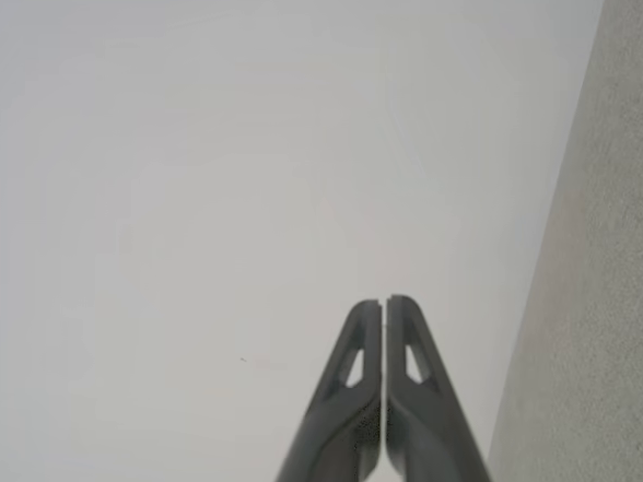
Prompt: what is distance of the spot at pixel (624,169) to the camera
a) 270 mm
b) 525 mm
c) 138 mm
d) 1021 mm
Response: a) 270 mm

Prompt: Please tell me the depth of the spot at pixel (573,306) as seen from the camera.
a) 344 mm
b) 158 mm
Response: a) 344 mm

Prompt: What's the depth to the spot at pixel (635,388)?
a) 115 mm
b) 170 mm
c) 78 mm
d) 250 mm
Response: d) 250 mm

